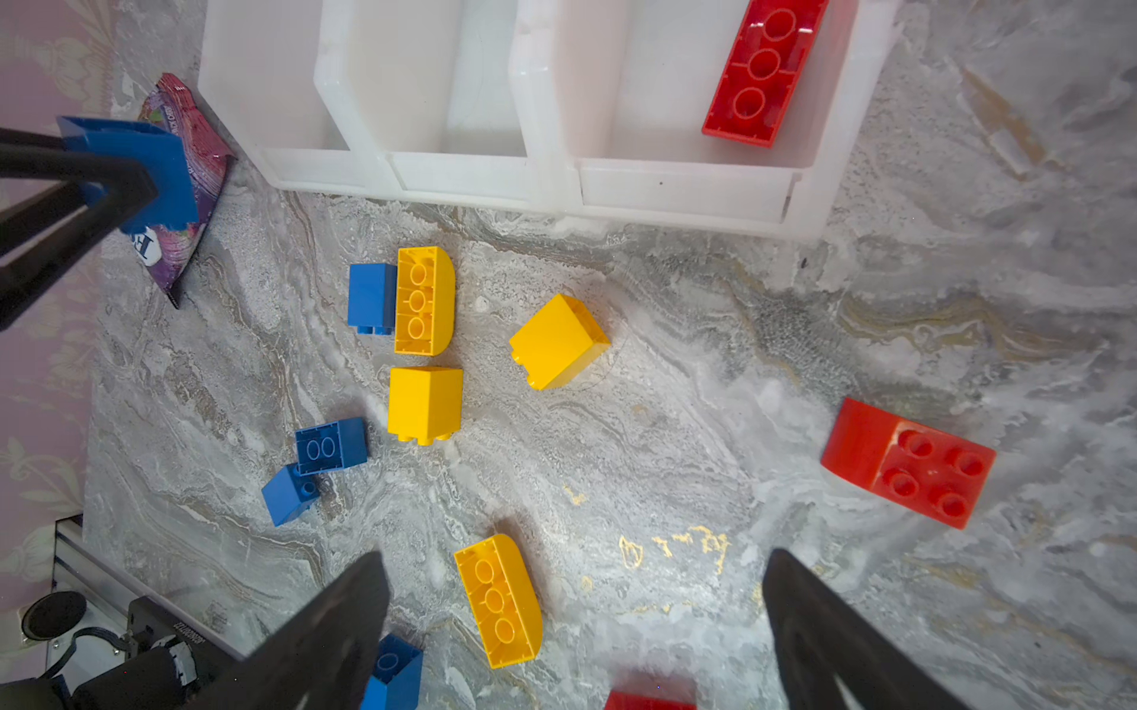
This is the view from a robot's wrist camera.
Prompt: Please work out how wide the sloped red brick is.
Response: 3.1 centimetres

